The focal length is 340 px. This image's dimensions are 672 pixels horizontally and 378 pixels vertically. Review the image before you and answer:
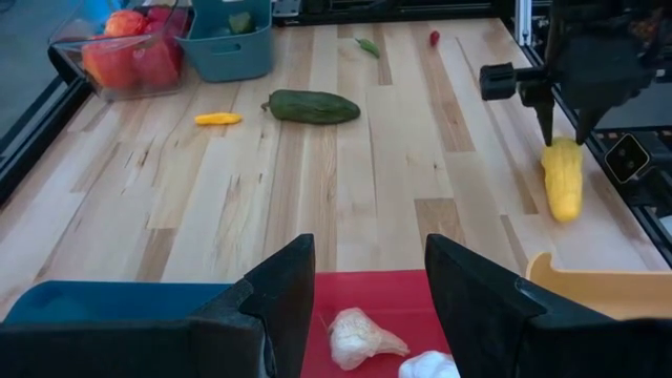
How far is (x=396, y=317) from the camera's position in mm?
296

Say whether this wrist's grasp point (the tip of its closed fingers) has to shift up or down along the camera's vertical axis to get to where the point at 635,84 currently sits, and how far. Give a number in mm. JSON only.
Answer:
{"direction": "up", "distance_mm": 105}

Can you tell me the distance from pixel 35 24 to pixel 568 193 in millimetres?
3726

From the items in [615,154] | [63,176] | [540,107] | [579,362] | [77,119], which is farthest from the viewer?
[77,119]

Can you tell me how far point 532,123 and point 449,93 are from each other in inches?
4.79

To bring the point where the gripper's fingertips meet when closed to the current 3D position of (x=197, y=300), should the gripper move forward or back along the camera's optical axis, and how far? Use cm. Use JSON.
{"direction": "forward", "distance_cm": 14.8}

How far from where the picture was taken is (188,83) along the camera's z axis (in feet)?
1.819

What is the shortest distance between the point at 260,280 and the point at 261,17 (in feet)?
2.086

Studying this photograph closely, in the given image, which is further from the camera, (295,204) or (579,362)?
(295,204)

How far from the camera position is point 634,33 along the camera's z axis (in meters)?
0.283

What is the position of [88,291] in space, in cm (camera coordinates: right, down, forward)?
(-19.2, 7.6, 25.7)

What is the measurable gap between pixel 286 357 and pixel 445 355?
0.202 meters

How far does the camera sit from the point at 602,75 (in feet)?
0.900

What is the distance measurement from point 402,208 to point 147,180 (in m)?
0.314

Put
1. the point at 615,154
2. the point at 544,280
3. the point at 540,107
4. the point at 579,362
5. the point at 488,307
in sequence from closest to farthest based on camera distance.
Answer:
the point at 579,362 → the point at 488,307 → the point at 544,280 → the point at 540,107 → the point at 615,154

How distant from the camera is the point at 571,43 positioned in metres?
0.297

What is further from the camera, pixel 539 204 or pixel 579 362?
pixel 539 204

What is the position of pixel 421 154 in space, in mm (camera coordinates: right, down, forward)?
(104, -48, 430)

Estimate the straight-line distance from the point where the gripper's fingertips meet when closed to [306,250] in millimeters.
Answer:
26

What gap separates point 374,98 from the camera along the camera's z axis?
0.511 metres

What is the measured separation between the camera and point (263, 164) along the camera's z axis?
431mm

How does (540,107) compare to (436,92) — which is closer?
(540,107)

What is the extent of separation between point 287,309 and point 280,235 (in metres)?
0.295

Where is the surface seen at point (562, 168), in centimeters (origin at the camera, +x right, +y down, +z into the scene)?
(24.1, -2.6, 36.5)

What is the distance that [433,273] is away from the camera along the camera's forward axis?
0.324ft

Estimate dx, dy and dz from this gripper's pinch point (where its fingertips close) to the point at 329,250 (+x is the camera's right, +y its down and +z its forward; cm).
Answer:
(-2.1, 4.0, 23.9)

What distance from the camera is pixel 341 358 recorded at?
0.251 m
